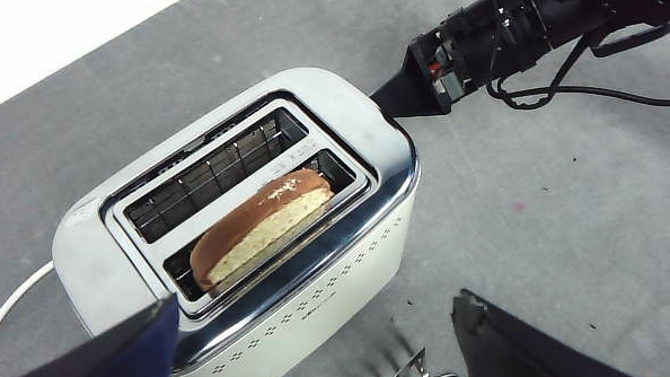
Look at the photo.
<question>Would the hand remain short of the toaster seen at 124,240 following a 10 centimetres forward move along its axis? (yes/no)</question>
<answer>yes</answer>
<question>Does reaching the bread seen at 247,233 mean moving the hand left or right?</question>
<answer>left</answer>
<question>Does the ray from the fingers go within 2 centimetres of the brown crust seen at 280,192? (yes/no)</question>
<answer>no</answer>
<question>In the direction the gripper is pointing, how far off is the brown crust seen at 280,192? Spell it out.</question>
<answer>seventeen centimetres</answer>
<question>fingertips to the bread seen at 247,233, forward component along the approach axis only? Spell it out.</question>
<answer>sixteen centimetres</answer>
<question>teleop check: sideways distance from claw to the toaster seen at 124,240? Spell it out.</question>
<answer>left by thirteen centimetres</answer>
